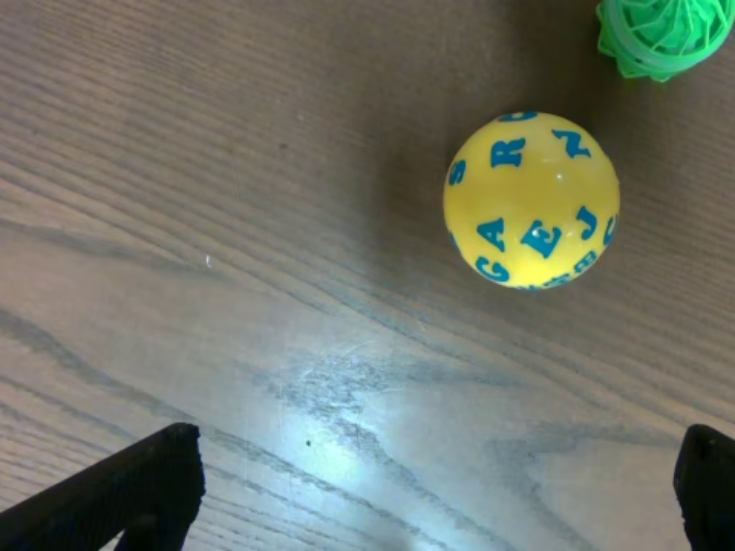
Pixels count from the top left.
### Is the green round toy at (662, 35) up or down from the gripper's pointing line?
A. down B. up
B

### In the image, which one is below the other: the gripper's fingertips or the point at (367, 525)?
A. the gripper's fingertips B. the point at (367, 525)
B

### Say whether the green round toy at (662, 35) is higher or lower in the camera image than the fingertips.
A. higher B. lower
A

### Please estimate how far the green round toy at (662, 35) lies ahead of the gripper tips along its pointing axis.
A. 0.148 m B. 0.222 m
A

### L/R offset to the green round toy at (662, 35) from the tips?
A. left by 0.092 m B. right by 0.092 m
B

